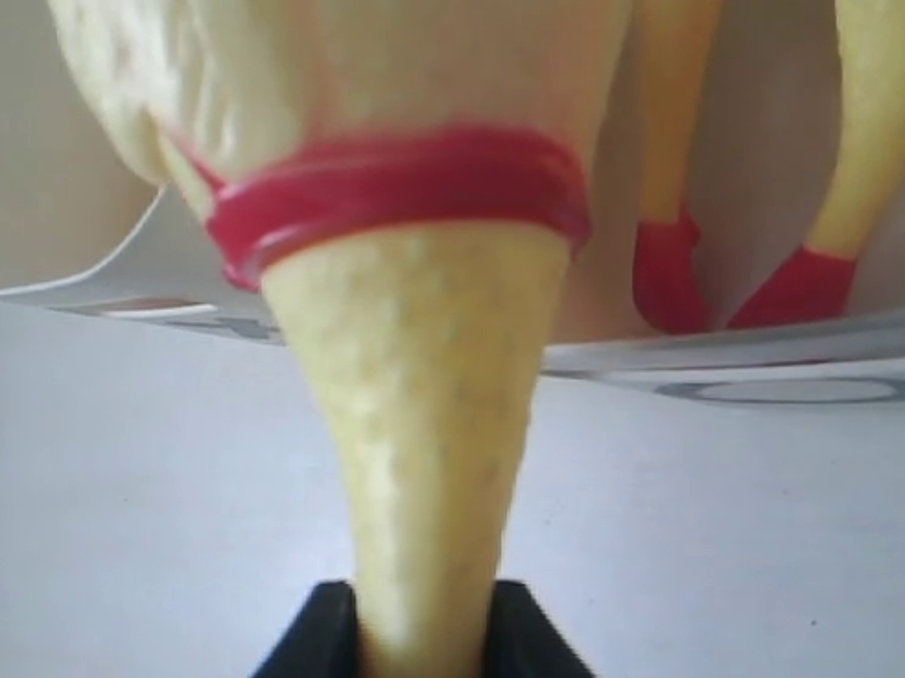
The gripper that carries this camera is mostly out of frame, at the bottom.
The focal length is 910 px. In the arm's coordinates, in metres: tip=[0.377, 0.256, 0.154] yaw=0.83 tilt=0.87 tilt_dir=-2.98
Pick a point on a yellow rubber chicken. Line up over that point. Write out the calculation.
Yellow rubber chicken: pixel (904, 46)
Where the gripper would land: (837, 595)
Error right in the picture ≈ 0.038 m
Error up in the picture ≈ 0.116 m
Picture right, in the arm's axes = (cos(yaw), sin(yaw)) = (cos(0.83), sin(0.83)) = (0.675, 0.738)
Picture up, in the arm's axes = (-sin(yaw), cos(yaw)) = (-0.738, 0.675)
Move = error right * picture right + error up * picture up = 0.038 * (0.675, 0.738) + 0.116 * (-0.738, 0.675) = (-0.060, 0.106) m
Target = tip + move = (0.377, 0.256) + (-0.060, 0.106) = (0.317, 0.362) m
Length of the move = sqrt((-0.060)^2 + 0.106^2) = 0.122 m
Lined up before the move (within 0.02 m)? 0.122 >= 0.02, so no
